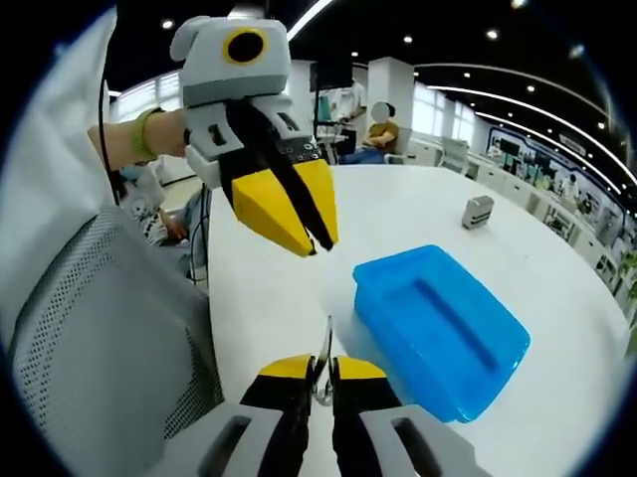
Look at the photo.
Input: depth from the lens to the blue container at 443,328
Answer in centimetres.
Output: 19.0 cm
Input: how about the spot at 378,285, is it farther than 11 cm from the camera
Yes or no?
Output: yes
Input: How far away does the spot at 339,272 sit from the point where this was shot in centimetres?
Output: 26.7 cm
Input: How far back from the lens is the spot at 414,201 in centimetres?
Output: 48.6 cm
